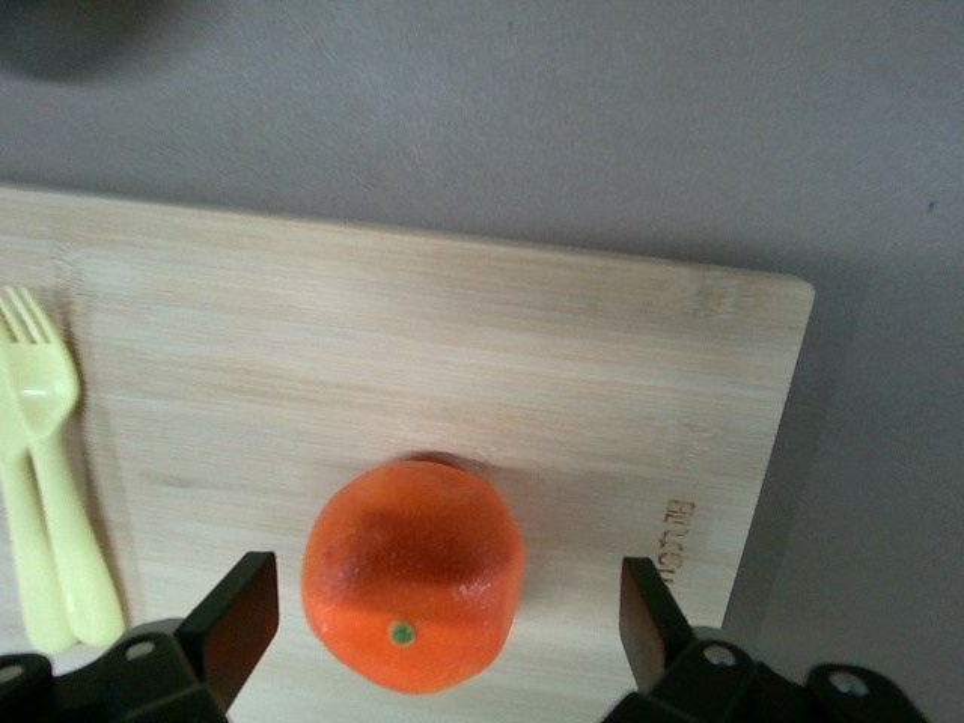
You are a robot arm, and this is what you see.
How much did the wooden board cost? Can't tell from the photo.
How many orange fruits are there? There is one orange fruit.
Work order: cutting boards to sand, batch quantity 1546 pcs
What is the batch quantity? The batch quantity is 1546 pcs.
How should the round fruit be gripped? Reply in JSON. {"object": "round fruit", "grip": "from both sides", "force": "gentle", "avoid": "squeezing or bruising it"}
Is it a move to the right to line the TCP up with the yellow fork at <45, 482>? no
